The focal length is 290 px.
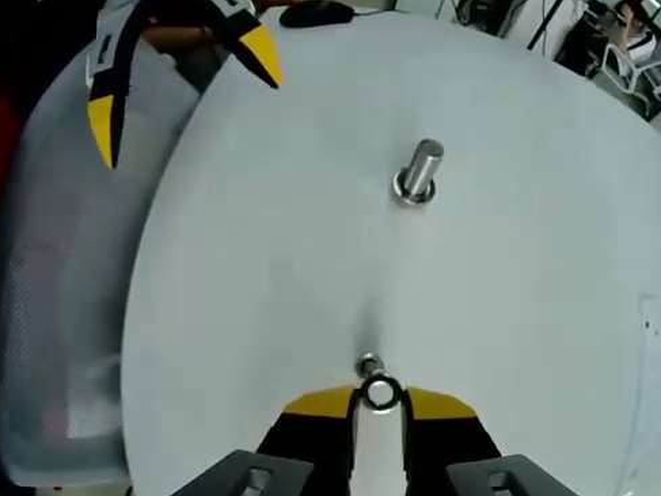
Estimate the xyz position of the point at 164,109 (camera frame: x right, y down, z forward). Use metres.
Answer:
(-0.191, -0.157, 0.259)

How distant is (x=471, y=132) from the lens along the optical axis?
26.2 centimetres

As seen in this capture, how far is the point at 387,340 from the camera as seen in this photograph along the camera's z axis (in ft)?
0.655

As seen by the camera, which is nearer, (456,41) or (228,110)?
(228,110)

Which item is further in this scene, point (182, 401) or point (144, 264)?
point (144, 264)

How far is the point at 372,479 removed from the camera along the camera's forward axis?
0.538ft

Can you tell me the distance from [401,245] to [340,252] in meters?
0.049

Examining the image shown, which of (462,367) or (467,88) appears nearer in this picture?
(462,367)

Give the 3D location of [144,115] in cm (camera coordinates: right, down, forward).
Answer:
(-20.3, -14.2, 23.7)

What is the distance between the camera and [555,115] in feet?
0.915

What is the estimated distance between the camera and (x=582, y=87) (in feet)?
1.028

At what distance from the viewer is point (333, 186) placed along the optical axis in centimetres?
24.1

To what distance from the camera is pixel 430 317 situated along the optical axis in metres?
0.203

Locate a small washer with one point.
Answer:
(380,396)

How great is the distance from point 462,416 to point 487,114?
32.2 cm

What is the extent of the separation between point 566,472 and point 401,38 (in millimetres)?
572

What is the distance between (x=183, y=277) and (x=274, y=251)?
0.084m

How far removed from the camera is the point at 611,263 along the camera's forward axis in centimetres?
21.0
